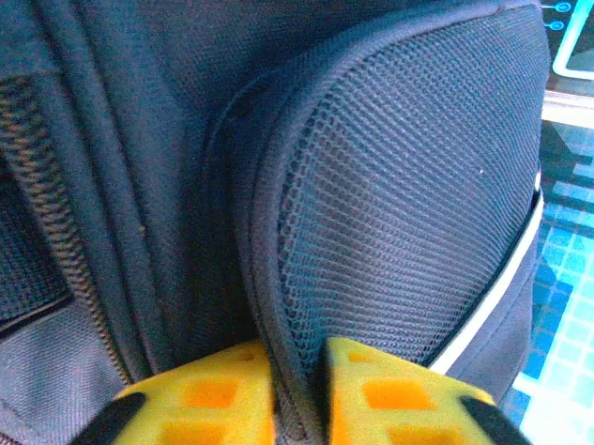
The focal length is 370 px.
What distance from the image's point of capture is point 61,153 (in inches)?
2.32

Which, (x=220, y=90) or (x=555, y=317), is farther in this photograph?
(x=555, y=317)

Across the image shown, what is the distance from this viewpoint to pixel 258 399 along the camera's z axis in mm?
62

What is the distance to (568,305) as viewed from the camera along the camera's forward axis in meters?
0.627

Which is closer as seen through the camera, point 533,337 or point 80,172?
point 80,172

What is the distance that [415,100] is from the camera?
0.088m

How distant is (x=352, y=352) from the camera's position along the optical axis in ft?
0.260

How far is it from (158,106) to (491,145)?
0.101 metres

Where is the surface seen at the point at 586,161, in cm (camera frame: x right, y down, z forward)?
(52.3, -11.1, 65.3)

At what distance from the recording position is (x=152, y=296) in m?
0.074

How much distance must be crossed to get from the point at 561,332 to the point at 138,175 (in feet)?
2.507

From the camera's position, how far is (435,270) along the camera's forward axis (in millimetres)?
114

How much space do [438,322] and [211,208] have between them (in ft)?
0.286

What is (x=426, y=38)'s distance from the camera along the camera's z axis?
0.086 metres

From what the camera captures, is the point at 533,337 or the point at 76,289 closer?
the point at 76,289

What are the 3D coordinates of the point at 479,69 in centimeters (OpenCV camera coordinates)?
(5.2, -4.4, 10.4)
